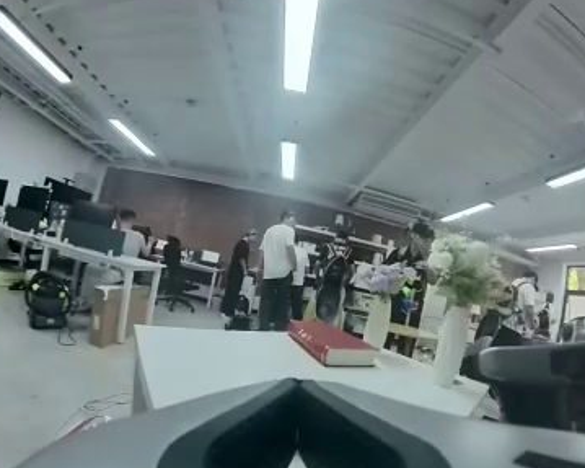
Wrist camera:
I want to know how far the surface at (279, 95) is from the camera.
8.8 feet
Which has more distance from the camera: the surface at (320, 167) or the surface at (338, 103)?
the surface at (320, 167)
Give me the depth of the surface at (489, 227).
14.9 feet
